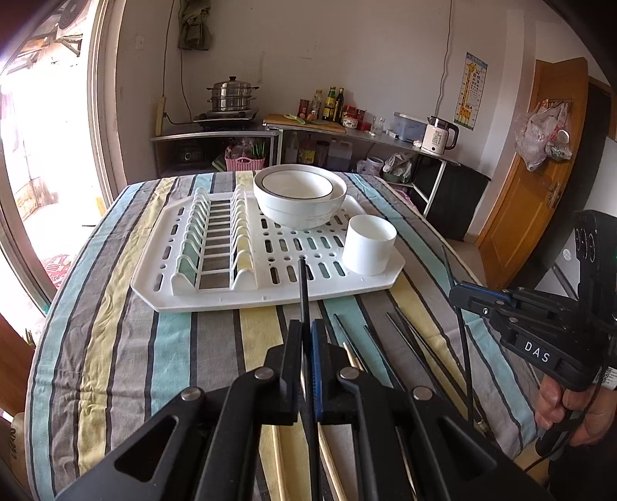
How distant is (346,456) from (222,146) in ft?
4.900

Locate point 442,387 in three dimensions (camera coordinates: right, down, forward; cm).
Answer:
(16.0, 14.3, 21.5)

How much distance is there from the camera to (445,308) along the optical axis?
0.310 metres

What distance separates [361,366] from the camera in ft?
0.763

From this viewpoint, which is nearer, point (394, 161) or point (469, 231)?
point (394, 161)

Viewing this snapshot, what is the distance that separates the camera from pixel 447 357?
0.248 m

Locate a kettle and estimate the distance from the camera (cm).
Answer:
(438, 135), 107.1 cm

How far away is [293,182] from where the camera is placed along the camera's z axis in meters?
0.406

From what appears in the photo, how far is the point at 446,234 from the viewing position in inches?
72.39

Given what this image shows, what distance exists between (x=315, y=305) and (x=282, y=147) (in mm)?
1177

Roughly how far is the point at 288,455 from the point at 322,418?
0.496 feet

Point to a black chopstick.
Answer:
(304, 289)

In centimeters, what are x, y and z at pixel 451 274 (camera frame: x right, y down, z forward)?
(26.5, 1.7, 36.9)

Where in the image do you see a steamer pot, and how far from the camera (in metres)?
(231, 94), 1.024 metres

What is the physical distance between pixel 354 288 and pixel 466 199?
192.5cm

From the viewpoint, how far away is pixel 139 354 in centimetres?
20.1

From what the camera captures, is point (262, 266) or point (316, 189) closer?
point (262, 266)

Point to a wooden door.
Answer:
(540, 185)

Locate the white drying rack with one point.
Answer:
(216, 297)

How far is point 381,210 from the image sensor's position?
0.503 meters

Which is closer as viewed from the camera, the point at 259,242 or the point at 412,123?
the point at 259,242

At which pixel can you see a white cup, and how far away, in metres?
(369,245), 0.291 metres

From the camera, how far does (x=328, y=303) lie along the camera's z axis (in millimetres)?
294
